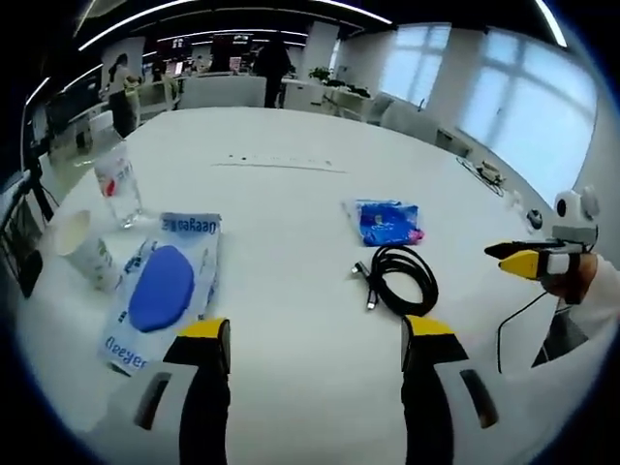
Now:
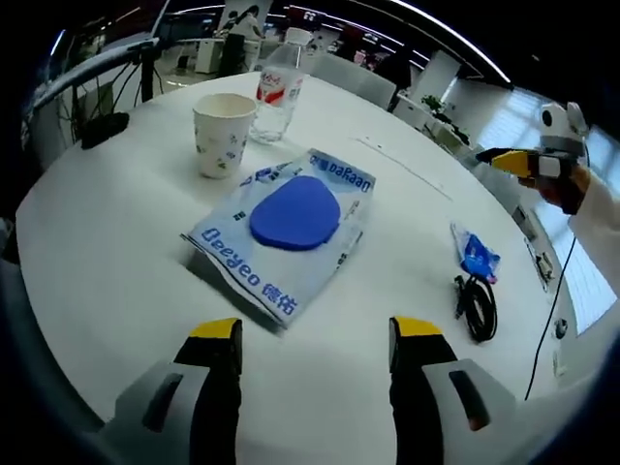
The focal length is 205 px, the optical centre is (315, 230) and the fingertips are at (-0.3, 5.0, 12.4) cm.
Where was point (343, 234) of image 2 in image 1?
[199, 293]
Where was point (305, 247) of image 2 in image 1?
[173, 319]
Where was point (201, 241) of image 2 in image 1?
[105, 351]
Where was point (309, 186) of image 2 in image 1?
[164, 256]
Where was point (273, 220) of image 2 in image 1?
[145, 306]
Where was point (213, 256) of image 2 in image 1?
[115, 360]
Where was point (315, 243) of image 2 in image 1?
[179, 312]
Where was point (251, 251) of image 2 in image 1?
[137, 342]
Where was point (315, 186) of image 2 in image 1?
[168, 254]
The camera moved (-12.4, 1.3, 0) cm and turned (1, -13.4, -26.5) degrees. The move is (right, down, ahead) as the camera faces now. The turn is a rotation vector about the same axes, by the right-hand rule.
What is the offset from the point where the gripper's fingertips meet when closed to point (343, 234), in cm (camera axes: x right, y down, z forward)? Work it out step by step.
Same point in image 1: (199, 293)
Lens distortion: too large to triangulate
Depth ≈ 21.2 cm
Right of the camera = (x - centre x) * depth / focal length = (343 - 315) * 21.2 / 205 = 2.9 cm
Down from the camera = (y - centre y) * depth / focal length = (234 - 230) * 21.2 / 205 = 0.4 cm
Offset = (right, down, depth) - fingertips = (2.9, 0.4, 21.2) - (-0.3, 5.0, 12.4) = (3.2, -4.6, 8.8) cm
Between the fingers? no
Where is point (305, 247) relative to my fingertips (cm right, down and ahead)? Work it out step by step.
Same point in image 1: (173, 319)
Lens distortion: too large to triangulate
Depth ≈ 18.3 cm
Right of the camera = (x - centre x) * depth / focal length = (305 - 315) * 18.3 / 205 = -0.9 cm
Down from the camera = (y - centre y) * depth / focal length = (247 - 230) * 18.3 / 205 = 1.5 cm
Offset = (right, down, depth) - fingertips = (-0.9, 1.5, 18.3) - (-0.3, 5.0, 12.4) = (-0.6, -3.5, 5.9) cm
Between the fingers? no
